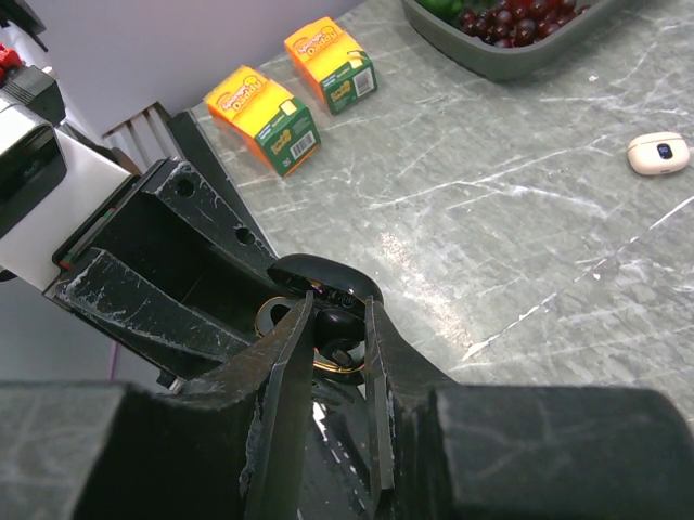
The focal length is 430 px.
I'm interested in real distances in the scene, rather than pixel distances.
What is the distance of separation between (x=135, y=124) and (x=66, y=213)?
21.29 inches

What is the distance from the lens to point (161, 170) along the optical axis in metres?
0.179

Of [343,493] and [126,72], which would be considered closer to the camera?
[343,493]

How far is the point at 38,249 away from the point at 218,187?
41.0 cm

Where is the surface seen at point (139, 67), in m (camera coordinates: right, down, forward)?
(-0.298, -0.263, 0.584)

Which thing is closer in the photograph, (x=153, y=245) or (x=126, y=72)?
(x=153, y=245)

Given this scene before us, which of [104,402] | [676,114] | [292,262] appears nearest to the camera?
[104,402]

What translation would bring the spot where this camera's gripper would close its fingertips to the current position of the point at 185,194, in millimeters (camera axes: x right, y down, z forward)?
(-67, -46, 33)

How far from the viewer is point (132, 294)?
163 mm

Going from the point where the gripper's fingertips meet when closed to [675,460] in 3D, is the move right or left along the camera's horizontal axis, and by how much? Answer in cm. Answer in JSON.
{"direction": "right", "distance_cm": 2.8}

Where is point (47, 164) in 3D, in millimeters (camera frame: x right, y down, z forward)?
(-108, -33, 148)

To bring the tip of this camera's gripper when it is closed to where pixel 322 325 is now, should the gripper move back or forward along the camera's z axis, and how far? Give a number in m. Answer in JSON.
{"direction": "forward", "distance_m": 0.020}

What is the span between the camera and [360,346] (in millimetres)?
170

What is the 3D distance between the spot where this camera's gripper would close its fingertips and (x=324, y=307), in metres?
0.030

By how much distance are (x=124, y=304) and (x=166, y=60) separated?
0.552 metres

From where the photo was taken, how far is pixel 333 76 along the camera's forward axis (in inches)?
20.71

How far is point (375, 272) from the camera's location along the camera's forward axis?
46.2cm

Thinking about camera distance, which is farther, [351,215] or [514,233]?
[351,215]

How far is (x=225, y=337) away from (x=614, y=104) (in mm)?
518

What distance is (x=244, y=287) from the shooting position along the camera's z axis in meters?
0.210

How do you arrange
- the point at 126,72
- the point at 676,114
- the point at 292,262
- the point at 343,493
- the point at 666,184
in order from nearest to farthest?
the point at 292,262
the point at 343,493
the point at 666,184
the point at 676,114
the point at 126,72

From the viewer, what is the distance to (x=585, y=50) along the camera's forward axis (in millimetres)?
529

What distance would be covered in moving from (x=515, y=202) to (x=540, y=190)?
3.0 cm

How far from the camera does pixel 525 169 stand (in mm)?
477

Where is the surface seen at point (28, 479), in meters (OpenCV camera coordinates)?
(-0.023, 0.015, 0.029)

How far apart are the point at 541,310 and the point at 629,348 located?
81mm

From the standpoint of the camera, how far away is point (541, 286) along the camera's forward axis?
42.2 cm
